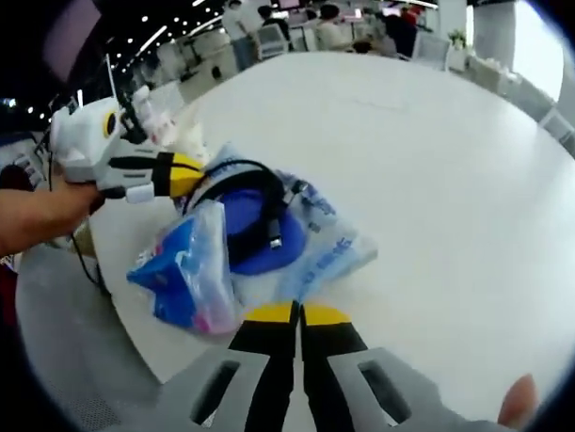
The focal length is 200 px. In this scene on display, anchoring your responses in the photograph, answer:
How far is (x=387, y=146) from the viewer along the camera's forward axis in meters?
0.262

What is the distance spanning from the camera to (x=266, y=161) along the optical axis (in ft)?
0.959

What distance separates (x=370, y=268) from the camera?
0.173 m

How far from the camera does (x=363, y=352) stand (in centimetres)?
6.0

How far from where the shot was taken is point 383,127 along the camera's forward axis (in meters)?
0.291

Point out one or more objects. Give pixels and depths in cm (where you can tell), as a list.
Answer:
- coiled black cable (245,195)
- blue plastic pack (183,270): 13.6 cm
- clear printed bag (329,247)

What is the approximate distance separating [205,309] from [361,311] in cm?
13.2

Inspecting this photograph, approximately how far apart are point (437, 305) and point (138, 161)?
0.348 meters

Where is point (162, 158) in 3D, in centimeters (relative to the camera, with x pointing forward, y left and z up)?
(19.2, 14.6, 6.6)

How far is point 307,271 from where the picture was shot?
135 mm

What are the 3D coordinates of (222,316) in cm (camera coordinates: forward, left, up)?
(14.0, 5.3, -8.0)

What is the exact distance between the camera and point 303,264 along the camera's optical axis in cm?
14.1

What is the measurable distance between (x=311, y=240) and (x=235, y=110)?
436mm

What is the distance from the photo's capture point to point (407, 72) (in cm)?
46.7

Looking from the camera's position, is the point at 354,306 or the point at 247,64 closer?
the point at 354,306

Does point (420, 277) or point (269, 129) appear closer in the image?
point (420, 277)

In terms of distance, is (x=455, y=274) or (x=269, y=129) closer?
(x=455, y=274)

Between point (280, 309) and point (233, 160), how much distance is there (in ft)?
0.546
